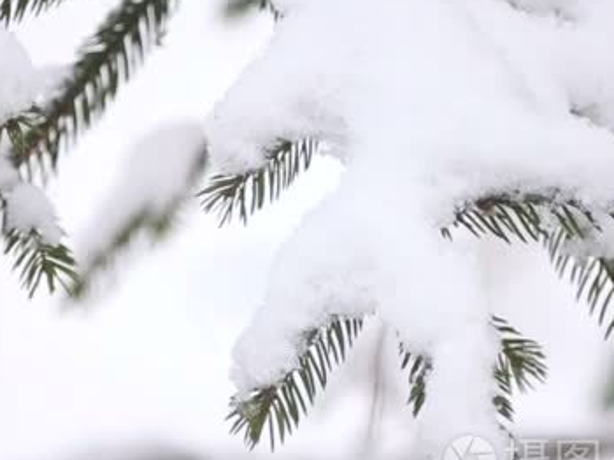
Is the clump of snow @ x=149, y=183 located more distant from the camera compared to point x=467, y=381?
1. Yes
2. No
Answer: 1
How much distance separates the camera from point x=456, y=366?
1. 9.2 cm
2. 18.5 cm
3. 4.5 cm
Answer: 2
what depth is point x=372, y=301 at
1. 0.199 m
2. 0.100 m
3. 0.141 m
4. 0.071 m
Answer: 1
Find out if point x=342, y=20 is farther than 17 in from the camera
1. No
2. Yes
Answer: 1
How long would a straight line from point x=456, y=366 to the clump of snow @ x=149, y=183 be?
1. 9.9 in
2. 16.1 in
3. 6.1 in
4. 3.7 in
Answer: 1
